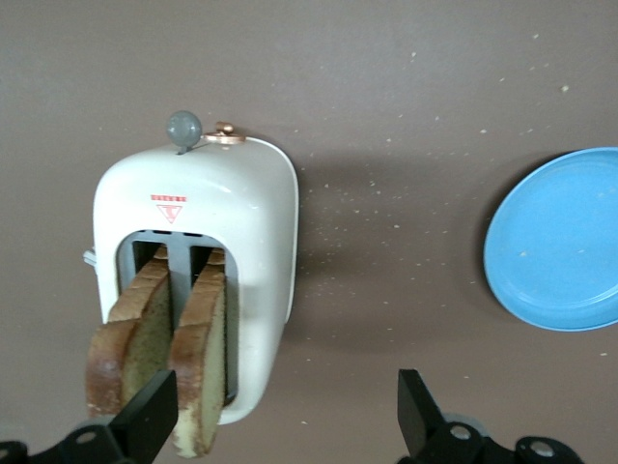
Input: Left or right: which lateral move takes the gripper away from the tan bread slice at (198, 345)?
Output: right
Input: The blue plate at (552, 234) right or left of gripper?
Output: right
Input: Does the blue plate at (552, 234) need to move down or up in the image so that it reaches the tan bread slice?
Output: down
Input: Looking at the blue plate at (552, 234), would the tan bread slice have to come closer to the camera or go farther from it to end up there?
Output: farther
